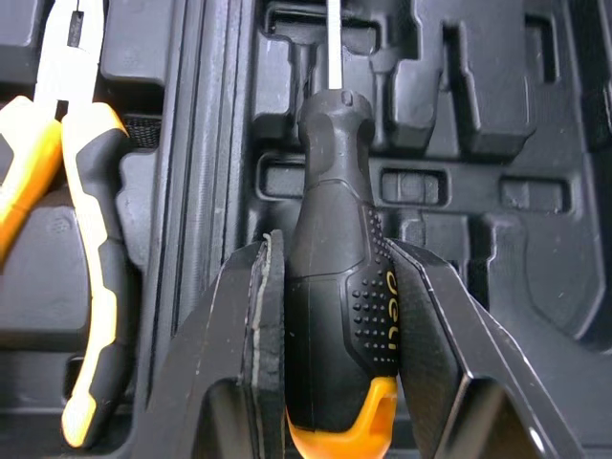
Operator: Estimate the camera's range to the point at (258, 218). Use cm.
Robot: 12.4 centimetres
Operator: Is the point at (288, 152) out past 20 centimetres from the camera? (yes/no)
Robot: No
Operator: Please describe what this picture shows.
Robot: A black and orange screwdriver is positioned between the dark jaws of a gripper above a black molded tool case, with a pair of orange and black handled pliers lying to the left.
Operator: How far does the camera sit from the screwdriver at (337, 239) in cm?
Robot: 8.0 centimetres
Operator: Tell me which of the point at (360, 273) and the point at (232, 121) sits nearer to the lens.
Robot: The point at (360, 273)
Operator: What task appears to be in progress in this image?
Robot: The gripper appears to be picking up a screwdriver from a tool case or placing it there.
